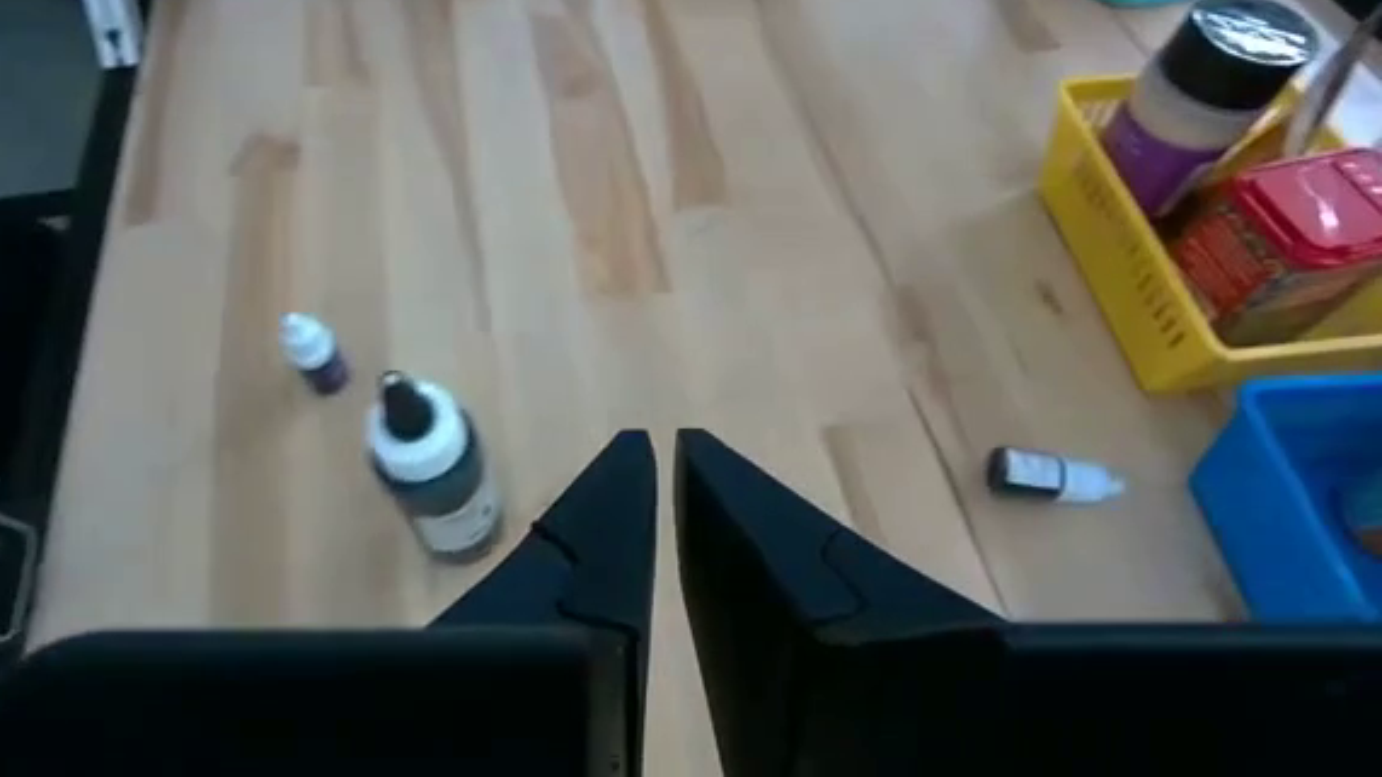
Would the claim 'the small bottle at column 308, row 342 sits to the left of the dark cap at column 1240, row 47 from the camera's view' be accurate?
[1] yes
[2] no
1
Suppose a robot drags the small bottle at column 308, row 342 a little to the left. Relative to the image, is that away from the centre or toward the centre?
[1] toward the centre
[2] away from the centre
2
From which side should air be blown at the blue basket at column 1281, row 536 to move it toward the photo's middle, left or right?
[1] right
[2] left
1
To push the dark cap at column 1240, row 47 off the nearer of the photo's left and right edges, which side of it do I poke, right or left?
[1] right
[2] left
2
